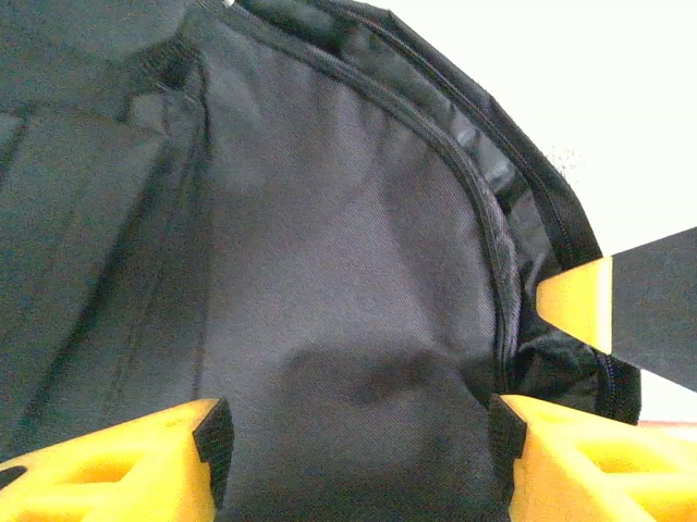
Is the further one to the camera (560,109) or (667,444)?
(560,109)

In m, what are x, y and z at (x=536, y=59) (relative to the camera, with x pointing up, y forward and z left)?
(0.151, 0.313, -0.137)

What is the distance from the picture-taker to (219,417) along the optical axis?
0.288ft

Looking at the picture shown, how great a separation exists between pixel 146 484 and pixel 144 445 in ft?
0.041

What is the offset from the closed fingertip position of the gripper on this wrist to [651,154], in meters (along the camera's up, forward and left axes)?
(0.115, 0.223, -0.224)

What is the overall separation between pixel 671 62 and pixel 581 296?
0.303 metres

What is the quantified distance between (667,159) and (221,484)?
1.223 feet

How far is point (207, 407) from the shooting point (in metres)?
0.086

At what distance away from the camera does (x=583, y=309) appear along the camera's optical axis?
0.501 feet

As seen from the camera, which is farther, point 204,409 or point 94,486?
point 204,409

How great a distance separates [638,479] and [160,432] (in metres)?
0.076

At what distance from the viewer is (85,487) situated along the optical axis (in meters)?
0.060

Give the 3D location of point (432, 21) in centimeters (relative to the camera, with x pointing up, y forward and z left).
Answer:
(17.3, 30.2, -5.8)

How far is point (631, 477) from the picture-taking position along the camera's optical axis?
0.059 m

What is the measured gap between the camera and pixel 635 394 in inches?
6.30

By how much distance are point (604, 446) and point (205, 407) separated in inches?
2.92

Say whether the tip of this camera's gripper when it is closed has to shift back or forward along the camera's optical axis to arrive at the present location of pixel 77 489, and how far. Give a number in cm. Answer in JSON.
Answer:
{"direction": "back", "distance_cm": 3.4}

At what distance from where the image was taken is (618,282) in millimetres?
144

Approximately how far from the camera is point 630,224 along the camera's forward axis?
0.301 metres

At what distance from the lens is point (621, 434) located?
0.071 m

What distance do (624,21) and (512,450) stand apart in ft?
1.273

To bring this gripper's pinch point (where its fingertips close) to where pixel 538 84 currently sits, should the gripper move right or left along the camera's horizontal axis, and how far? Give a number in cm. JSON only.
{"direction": "right", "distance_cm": 13.5}

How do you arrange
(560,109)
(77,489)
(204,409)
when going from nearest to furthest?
(77,489) < (204,409) < (560,109)

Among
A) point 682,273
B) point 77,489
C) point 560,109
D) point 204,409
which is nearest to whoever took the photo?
point 77,489

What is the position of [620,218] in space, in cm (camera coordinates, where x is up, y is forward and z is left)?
(3.1, 30.1, -19.2)

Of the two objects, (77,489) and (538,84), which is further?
(538,84)

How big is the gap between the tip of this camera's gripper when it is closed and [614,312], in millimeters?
103
